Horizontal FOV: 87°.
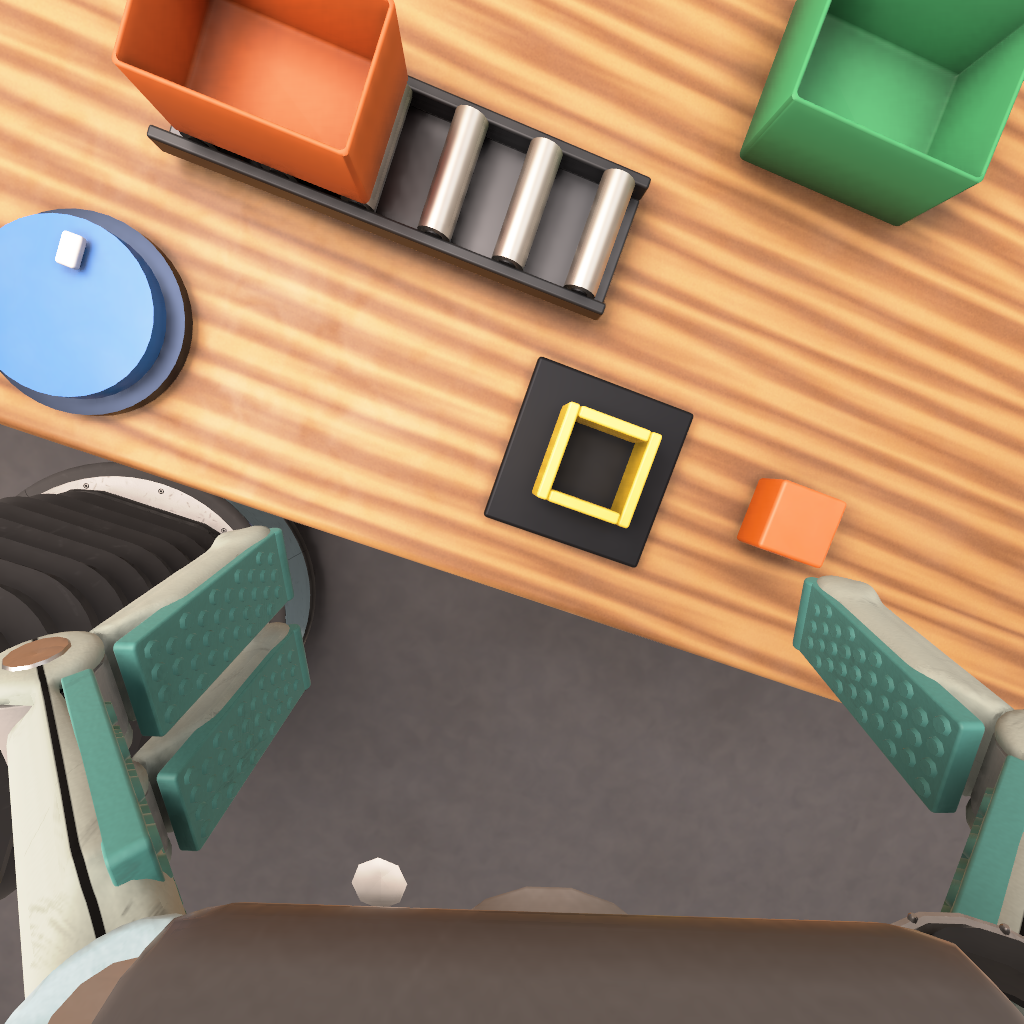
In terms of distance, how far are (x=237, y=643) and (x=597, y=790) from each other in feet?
4.226

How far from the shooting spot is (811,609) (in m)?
0.120

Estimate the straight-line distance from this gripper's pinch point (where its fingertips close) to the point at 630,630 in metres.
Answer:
0.298

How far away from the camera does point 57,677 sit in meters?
0.074

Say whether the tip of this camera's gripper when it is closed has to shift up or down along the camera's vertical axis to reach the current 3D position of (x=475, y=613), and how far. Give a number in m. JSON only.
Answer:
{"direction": "down", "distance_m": 0.195}

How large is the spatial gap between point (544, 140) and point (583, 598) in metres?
0.304

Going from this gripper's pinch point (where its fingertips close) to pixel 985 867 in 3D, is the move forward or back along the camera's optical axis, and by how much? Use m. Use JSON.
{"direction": "back", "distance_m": 0.071}

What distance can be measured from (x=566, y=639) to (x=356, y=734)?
1.643 feet

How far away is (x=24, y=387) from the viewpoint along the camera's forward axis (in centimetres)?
35.1

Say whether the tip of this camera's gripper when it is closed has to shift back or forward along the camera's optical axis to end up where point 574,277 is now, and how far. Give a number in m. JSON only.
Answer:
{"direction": "forward", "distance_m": 0.213}

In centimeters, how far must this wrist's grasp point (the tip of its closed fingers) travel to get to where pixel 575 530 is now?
26.0

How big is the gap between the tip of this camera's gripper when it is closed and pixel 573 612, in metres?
0.282

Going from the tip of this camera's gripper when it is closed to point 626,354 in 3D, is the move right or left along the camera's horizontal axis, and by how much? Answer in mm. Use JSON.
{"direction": "right", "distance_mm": 75}

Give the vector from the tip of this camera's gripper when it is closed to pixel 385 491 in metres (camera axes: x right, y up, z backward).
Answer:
(-0.098, 0.038, -0.253)

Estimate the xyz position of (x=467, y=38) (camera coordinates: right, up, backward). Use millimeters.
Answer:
(-30, 314, -356)

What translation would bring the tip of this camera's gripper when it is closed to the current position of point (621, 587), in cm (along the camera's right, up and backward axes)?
(7.5, -3.3, -27.2)

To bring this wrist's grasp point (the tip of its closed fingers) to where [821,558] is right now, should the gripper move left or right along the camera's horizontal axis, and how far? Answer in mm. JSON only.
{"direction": "right", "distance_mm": 208}

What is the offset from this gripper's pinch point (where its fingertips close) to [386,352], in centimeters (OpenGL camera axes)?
(-9.5, 13.5, -24.3)

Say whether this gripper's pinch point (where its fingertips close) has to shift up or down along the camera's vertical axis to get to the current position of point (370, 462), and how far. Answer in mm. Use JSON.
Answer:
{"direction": "up", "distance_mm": 59}

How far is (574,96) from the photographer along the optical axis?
364mm
